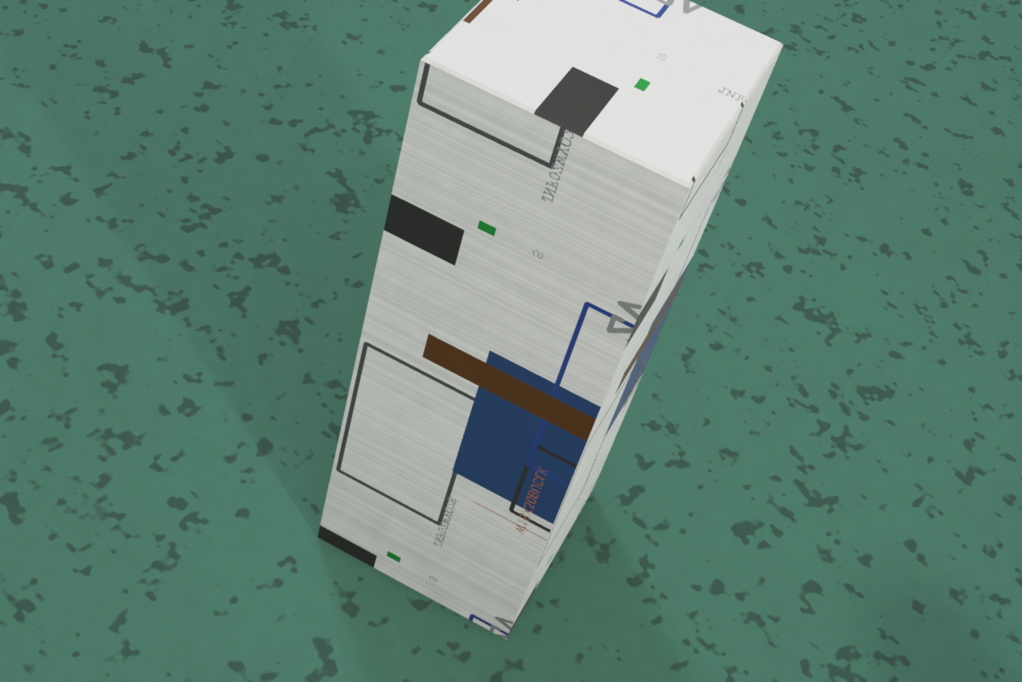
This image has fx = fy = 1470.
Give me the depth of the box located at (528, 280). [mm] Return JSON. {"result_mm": 359}
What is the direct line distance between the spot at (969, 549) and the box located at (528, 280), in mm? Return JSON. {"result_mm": 246}
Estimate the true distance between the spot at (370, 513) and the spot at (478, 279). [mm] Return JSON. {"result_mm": 109}
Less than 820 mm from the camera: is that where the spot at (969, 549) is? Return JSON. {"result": true}
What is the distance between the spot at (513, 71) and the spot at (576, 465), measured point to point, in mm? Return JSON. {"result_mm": 112}
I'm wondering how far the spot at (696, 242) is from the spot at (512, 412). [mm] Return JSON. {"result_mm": 73}
